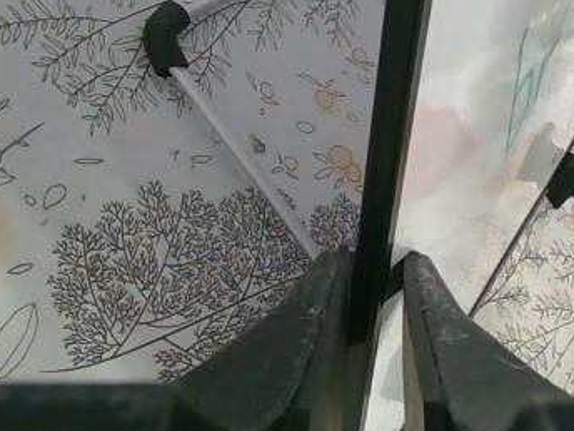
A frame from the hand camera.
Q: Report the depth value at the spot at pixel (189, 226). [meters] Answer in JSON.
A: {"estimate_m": 0.224}
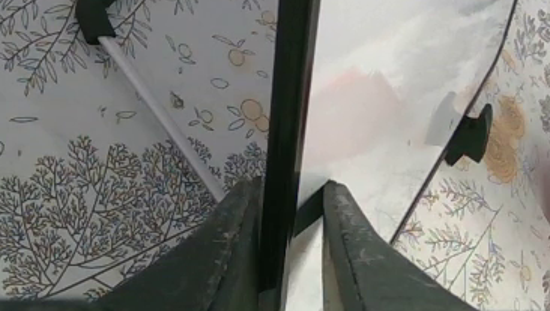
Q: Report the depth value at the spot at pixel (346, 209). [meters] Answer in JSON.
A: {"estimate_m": 0.121}
